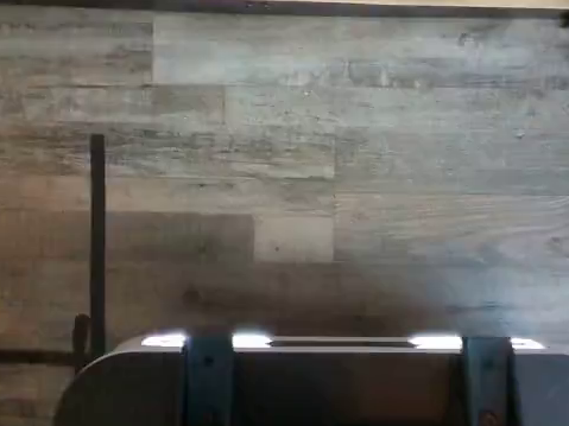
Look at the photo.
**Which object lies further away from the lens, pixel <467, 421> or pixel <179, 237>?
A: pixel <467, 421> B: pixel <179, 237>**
B

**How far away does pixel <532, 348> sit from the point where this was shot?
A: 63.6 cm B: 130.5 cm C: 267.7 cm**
A

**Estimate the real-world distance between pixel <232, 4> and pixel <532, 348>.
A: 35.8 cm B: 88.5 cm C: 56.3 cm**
C

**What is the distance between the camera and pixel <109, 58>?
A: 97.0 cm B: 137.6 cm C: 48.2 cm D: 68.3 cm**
A

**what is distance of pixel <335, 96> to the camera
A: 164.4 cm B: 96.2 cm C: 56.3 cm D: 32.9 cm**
B

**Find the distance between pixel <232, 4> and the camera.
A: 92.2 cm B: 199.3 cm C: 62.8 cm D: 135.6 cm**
A

